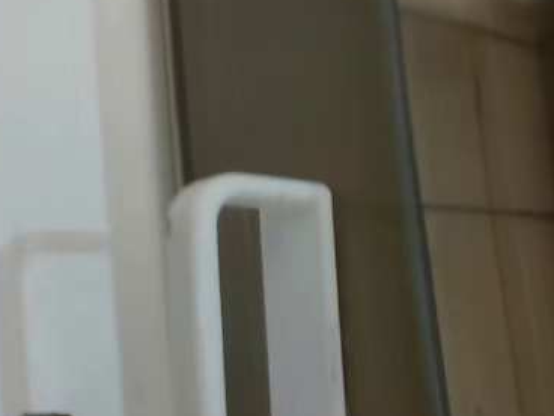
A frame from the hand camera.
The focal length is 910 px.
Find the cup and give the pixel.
I can't tell, because I don't see any cup.
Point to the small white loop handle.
(262, 371)
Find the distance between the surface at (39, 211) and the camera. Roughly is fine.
approx. 10 in
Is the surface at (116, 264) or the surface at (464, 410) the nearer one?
the surface at (116, 264)
